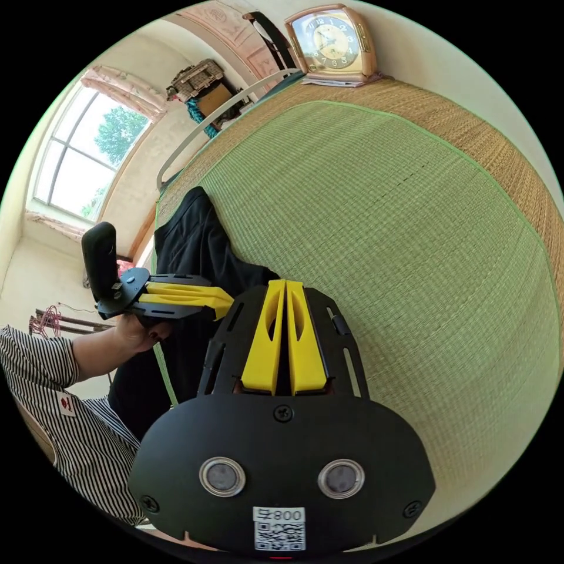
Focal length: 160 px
Along the viewing direction, how far away is the spot at pixel (377,210)? Answer in cm.
About 17.4 cm.
Which one is closer up, the spot at pixel (372,410) or the spot at pixel (227,265)?
The spot at pixel (372,410).
Guess how far the spot at pixel (349,311) is from the lens. Answer in cm.
About 17.1 cm.
